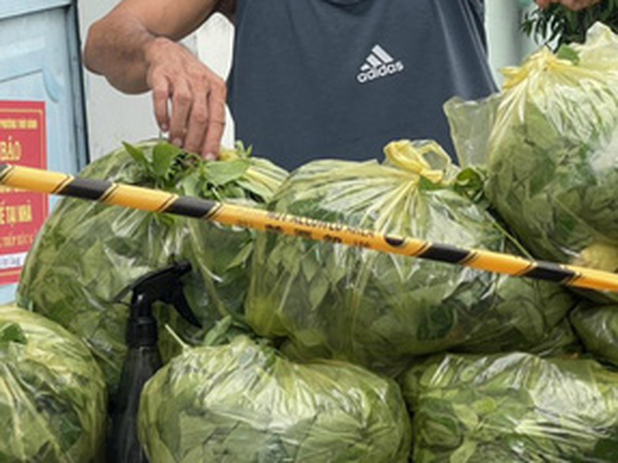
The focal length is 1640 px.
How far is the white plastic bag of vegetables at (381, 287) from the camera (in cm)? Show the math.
Endpoints: (245, 296), (572, 296)
Physical size ≈ 35.8 cm
Size in the image = 572 − 245 = 327 px
Depth = focal length × physical size ÷ size in the image = 1640 × 35.8 ÷ 327 = 179.5 cm
